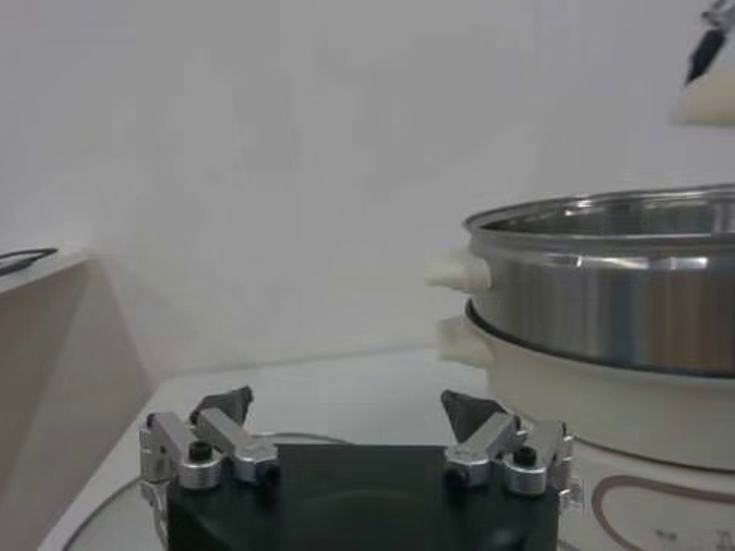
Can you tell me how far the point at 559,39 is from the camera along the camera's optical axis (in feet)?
2.267

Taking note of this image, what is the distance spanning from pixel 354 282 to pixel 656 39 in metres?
0.530

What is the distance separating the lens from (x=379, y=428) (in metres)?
0.543

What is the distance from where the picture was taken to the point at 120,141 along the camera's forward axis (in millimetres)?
674

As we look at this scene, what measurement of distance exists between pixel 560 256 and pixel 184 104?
1.881ft

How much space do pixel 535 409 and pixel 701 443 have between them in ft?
0.301

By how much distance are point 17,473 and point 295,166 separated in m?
0.670

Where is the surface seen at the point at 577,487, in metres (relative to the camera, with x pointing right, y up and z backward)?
(0.130, -0.132, -0.316)

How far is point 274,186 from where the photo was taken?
70.0 cm

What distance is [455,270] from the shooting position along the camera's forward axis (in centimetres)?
36.3

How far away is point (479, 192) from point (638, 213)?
264 mm

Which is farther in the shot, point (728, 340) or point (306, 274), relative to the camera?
point (306, 274)

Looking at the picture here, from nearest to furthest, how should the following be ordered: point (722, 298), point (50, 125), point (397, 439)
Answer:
point (722, 298) → point (397, 439) → point (50, 125)

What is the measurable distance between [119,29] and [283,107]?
0.248 metres

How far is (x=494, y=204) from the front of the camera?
0.725 m

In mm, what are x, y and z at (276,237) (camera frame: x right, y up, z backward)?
(-134, 56, -712)

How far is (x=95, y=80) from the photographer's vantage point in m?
0.658

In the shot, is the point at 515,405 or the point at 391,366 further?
the point at 391,366

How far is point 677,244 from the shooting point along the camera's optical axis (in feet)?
0.867

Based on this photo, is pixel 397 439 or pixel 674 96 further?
pixel 674 96

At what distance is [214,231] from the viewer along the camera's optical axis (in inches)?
27.73

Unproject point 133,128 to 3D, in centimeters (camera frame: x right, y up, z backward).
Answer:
(-33.1, 20.9, -67.2)

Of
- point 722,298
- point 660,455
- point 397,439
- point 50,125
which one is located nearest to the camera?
point 722,298
